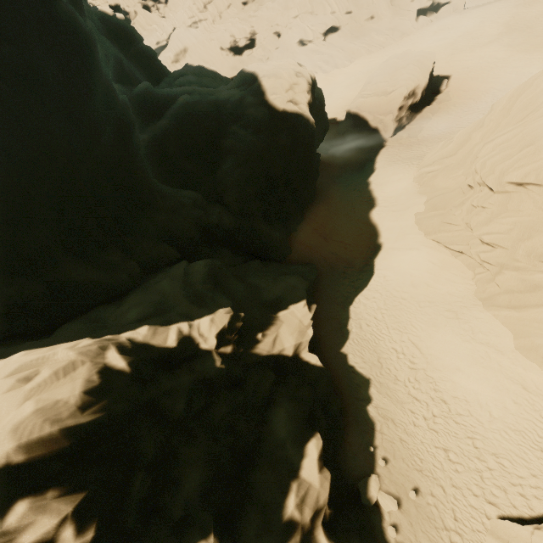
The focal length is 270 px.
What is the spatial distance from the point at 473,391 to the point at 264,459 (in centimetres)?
1046

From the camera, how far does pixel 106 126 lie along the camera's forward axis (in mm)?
16219

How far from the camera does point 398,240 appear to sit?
2033 cm

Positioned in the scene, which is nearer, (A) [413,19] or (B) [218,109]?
(B) [218,109]

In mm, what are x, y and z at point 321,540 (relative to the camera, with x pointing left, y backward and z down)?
(-1618, -8852, 8755)

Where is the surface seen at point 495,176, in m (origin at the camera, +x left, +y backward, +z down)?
(-10.38, -12.61, -4.43)

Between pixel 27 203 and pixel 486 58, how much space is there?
153 feet

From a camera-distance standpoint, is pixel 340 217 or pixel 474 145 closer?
pixel 474 145

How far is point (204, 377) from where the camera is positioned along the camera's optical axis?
10922 mm

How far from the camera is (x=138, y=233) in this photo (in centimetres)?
1808

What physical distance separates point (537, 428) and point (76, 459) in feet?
54.8

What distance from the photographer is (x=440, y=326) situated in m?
15.4

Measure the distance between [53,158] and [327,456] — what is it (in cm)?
1891

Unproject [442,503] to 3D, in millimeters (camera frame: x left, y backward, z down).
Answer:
(-6764, -10742, 9181)

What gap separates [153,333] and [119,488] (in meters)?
5.35

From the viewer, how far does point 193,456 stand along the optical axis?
8609 mm

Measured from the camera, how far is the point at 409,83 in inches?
1140

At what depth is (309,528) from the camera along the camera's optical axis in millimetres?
8992

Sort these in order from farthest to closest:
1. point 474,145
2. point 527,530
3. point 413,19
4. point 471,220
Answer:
point 413,19, point 474,145, point 471,220, point 527,530

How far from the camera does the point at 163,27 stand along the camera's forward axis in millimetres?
56219

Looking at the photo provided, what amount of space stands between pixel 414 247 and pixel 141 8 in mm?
76030

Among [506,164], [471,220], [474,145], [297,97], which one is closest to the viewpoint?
[506,164]

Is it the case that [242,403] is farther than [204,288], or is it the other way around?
[204,288]
